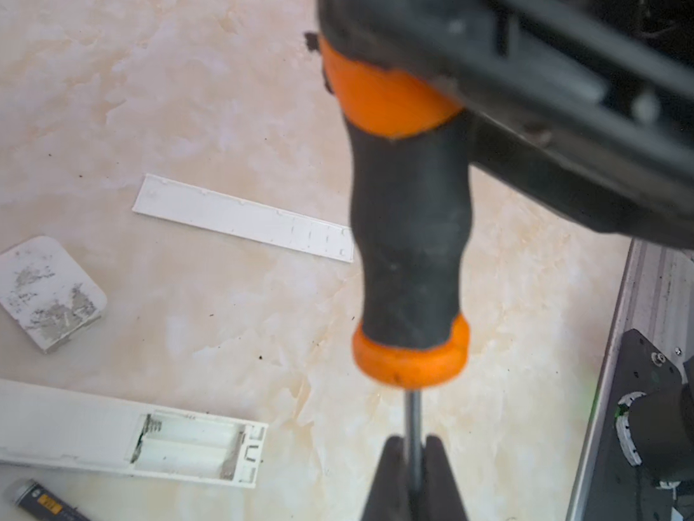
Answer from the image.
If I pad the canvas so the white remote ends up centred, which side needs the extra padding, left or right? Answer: left
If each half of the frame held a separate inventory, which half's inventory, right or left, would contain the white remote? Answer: left
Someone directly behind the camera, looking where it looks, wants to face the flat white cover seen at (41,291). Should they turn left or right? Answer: left
